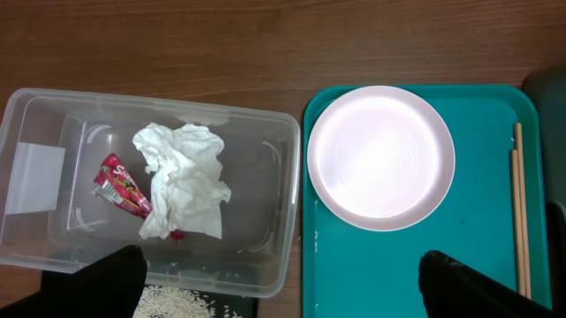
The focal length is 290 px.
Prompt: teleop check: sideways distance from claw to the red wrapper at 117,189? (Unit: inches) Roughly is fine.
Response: Estimate: 8 in left.

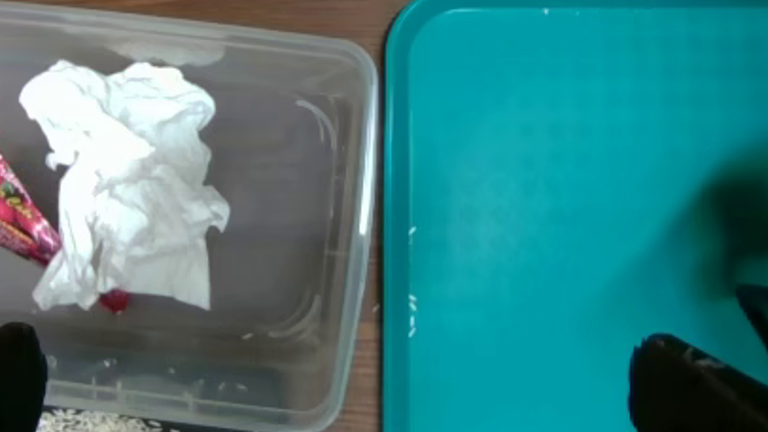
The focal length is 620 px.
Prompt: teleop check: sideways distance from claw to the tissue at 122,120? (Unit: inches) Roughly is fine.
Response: Estimate: 5 in left.

